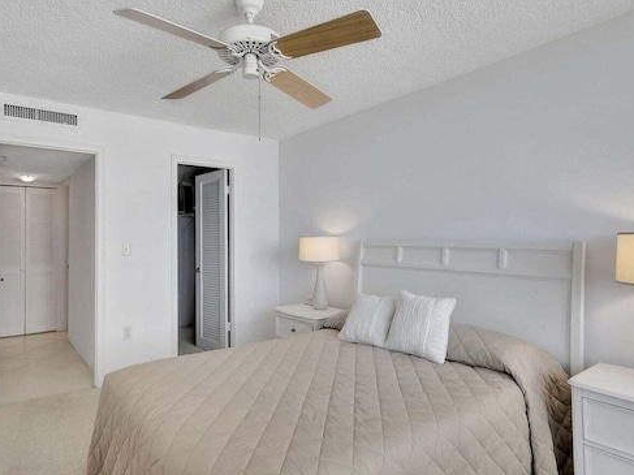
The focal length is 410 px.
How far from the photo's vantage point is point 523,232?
2.59m

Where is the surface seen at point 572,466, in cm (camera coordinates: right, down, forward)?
(129, 116, 211)

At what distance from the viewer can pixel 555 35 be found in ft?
7.87

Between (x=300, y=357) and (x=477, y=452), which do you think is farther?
(x=300, y=357)

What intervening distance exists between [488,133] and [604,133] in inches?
25.5

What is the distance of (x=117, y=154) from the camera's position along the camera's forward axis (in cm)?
359

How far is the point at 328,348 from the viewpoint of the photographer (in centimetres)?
263

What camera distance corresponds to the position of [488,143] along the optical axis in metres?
2.76

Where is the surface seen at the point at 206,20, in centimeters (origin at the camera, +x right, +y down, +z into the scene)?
(-57, -112, 210)

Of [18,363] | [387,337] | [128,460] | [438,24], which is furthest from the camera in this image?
[18,363]

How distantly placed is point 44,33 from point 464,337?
2928mm

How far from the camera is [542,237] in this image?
2507 millimetres

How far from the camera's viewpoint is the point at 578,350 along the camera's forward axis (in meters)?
2.30

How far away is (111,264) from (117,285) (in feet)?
0.64

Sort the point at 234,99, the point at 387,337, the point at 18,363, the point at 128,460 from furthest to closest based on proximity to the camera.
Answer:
the point at 18,363 > the point at 234,99 > the point at 387,337 > the point at 128,460

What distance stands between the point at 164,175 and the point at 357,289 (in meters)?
2.12

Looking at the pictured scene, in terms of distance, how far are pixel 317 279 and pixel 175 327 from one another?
4.83ft

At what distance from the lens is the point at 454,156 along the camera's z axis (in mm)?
2951

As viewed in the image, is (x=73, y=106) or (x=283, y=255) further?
(x=283, y=255)

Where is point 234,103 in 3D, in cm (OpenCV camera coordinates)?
(-69, -112, 340)

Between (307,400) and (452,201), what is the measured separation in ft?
6.03

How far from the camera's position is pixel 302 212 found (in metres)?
4.33

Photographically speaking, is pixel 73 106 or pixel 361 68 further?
pixel 73 106
